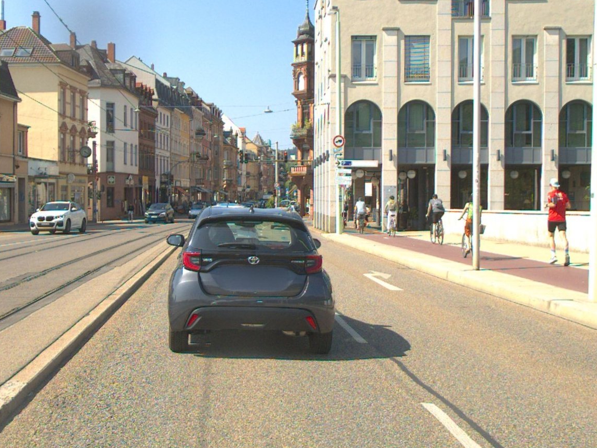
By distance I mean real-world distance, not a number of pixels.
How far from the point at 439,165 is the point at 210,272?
3832 cm

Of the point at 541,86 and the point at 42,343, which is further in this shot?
the point at 541,86

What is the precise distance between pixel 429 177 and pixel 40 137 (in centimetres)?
3203

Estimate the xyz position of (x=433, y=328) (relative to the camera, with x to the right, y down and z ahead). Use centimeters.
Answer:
(172, 128, 1089)

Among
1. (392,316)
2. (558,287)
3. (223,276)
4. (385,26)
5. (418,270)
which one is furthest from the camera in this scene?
(385,26)

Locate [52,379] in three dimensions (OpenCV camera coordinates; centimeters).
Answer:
(-210, 127, 707)

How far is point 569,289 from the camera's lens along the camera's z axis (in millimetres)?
14194

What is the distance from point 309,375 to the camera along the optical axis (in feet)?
26.2

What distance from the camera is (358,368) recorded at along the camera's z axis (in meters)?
8.09

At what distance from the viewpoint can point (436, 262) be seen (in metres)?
20.6

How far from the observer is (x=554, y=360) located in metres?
8.87

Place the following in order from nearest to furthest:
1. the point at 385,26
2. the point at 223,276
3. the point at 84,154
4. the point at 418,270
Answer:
the point at 223,276 → the point at 418,270 → the point at 385,26 → the point at 84,154

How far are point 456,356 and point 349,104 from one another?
122 feet

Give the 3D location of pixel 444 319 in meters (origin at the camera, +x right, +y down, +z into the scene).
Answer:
(2.02, 1.26, 11.83)

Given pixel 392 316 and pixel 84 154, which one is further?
pixel 84 154

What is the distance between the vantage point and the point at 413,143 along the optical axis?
45.7 meters

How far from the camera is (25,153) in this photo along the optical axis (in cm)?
5875

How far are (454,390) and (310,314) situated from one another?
1681mm

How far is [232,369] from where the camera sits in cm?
797

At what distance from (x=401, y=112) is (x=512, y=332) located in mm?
35864

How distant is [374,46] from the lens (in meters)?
45.4

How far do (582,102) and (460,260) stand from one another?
28052 millimetres

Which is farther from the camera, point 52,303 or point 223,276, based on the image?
point 52,303
